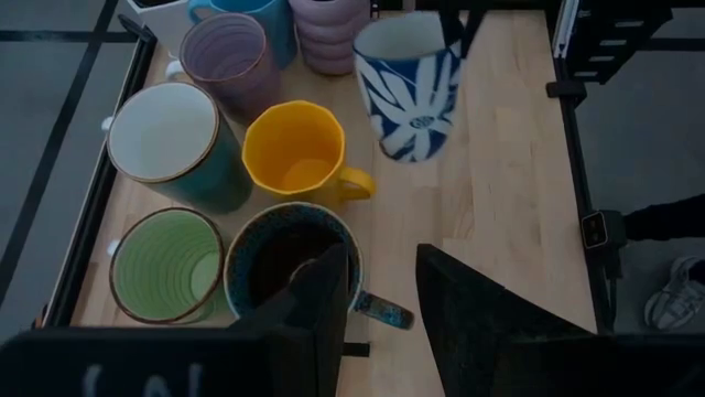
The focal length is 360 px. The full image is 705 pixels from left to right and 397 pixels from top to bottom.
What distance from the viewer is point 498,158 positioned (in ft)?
1.820

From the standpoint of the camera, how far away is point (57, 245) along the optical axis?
1496 millimetres

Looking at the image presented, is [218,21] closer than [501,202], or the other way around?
[218,21]

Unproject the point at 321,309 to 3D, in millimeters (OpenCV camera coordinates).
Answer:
(-6, 20, 66)

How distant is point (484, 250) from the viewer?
50.6 centimetres

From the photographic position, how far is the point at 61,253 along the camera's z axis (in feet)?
4.864

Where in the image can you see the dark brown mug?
(293, 265)

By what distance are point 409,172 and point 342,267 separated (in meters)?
0.477

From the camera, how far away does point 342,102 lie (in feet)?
1.404

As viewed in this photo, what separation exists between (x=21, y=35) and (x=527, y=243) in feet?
8.898

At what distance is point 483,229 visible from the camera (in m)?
0.517

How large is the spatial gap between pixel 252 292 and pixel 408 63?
0.205 metres

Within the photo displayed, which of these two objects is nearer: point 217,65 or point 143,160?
point 143,160

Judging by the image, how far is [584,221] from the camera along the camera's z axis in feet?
1.630

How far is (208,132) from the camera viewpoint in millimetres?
290

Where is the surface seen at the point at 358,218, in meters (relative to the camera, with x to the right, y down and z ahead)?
(0.005, 0.025, 0.532)

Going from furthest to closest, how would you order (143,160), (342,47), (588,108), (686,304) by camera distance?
1. (588,108)
2. (686,304)
3. (342,47)
4. (143,160)

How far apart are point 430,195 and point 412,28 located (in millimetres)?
283
